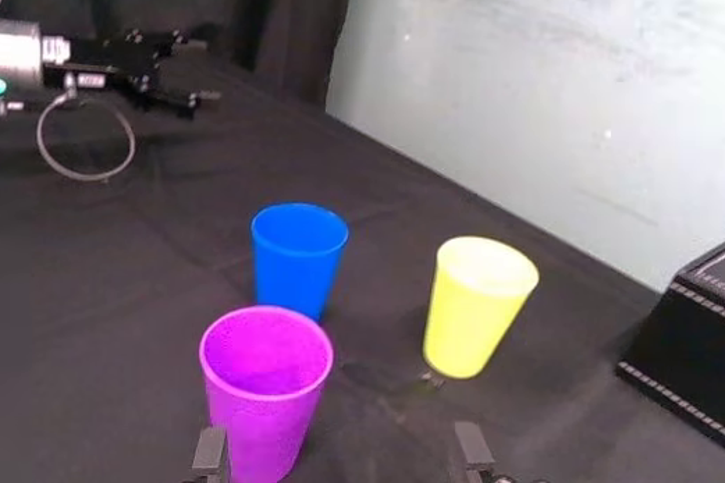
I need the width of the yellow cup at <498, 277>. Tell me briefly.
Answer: Best guess: 2.2 inches.
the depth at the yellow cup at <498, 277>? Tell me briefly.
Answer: Depth: 14.4 inches.
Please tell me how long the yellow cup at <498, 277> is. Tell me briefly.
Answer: Best guess, 3.8 inches.
